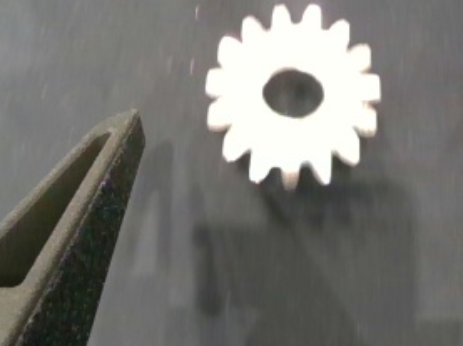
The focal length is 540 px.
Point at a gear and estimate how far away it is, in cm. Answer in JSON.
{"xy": [290, 141], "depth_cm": 12.8}
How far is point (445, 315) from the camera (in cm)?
15.1
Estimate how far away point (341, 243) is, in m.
0.15
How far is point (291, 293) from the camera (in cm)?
14.9
